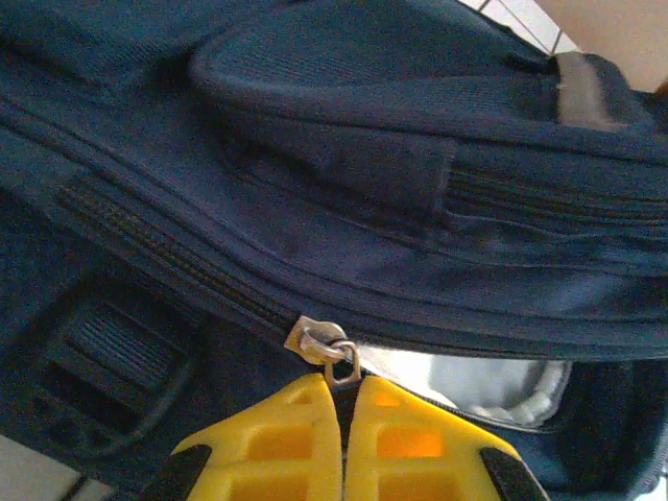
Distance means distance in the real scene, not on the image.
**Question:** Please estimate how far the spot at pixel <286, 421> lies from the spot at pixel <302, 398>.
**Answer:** 0.009 meters

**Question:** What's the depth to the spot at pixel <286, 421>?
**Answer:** 0.073 meters

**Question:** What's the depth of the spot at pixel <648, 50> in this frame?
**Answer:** 0.558 meters

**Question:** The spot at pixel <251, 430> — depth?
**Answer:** 0.070 meters

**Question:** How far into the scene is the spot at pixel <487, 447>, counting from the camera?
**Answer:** 0.064 meters

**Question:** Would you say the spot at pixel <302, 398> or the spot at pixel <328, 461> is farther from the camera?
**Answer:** the spot at pixel <302, 398>

